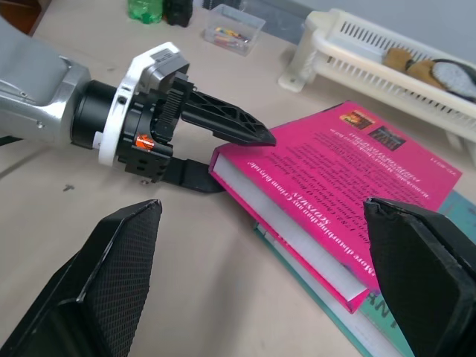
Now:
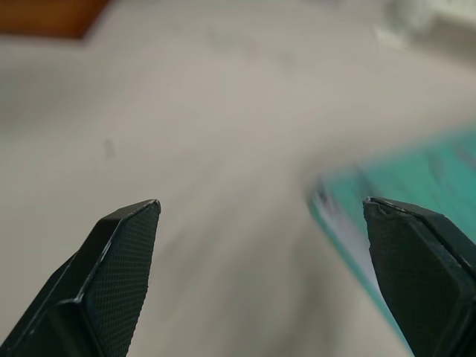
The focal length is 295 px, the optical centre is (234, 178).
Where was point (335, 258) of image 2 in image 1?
[272, 261]
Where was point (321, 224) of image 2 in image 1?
[258, 237]
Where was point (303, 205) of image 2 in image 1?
[243, 224]
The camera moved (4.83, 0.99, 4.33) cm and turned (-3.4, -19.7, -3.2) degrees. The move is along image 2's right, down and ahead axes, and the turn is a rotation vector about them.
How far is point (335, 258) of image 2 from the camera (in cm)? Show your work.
Same point in image 1: (272, 261)
Lens distortion: small
With the camera's turn undone = (272, 261) rotated by (3.4, 19.7, 3.2) degrees = (378, 255)
Disparity in x = 378 - 335 = 43 px
Pixels from centre = 378 - 234 = 144 px
Depth = (focal length · move right - pixels from centre · move ahead) / disparity = (295 · 4.83 - 144 · 4.33) / 43 = (1424.85 - 623.52) / 43 = 801.33 / 43 = 18.6 cm
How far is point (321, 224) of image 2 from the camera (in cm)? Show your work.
Same point in image 1: (258, 237)
Lens distortion: small
With the camera's turn undone = (258, 237) rotated by (3.4, 19.7, 3.2) degrees = (363, 228)
Disparity in x = 363 - 321 = 42 px
Pixels from centre = 363 - 234 = 129 px
Depth = (focal length · move right - pixels from centre · move ahead) / disparity = (295 · 4.83 - 129 · 4.33) / 42 = (1424.85 - 558.57) / 42 = 866.28 / 42 = 20.6 cm
